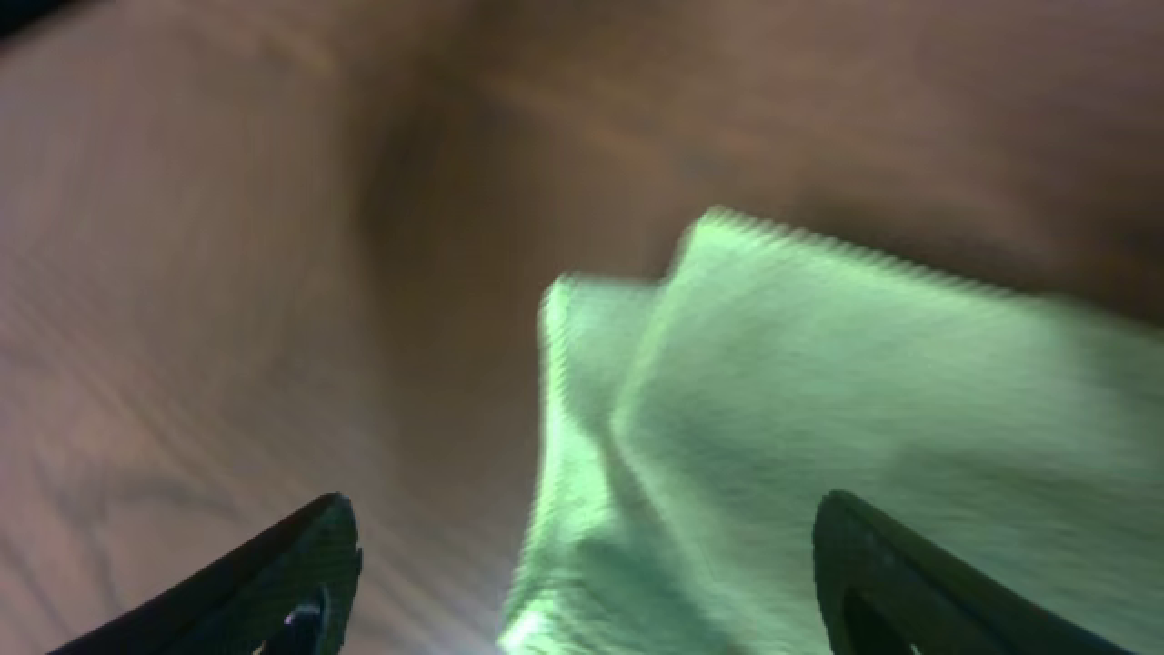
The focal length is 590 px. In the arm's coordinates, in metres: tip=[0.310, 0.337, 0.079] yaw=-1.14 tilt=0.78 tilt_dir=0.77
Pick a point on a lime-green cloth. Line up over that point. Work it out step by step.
Lime-green cloth: pixel (806, 372)
Spot straight below the gripper: (667, 525)
Gap right in the picture ≈ 0.042 m
Gap up in the picture ≈ 0.043 m
Picture right, in the arm's axes = (cos(yaw), sin(yaw)) = (cos(-1.14), sin(-1.14)) = (0.418, -0.909)
Picture up, in the arm's axes = (-sin(yaw), cos(yaw)) = (0.909, 0.418)
Move = gap right × picture right + gap up × picture up = 0.042 × (0.418, -0.909) + 0.043 × (0.909, 0.418) = (0.057, -0.020) m
Target = tip + move = (0.310, 0.337) + (0.057, -0.020) = (0.367, 0.317) m
Length of the move = √(0.057² + (-0.020)²) = 0.060 m
Lined up before the move (within 0.02 m)? 0.060 ≥ 0.02, so no
